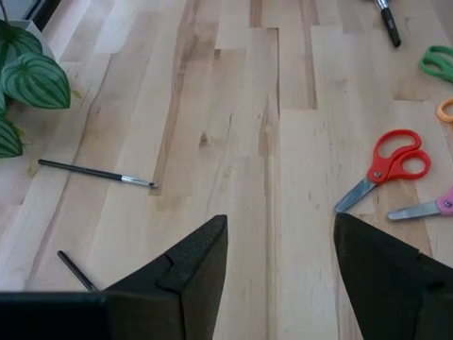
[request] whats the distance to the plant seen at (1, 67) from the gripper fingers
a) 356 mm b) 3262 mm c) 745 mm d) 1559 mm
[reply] a
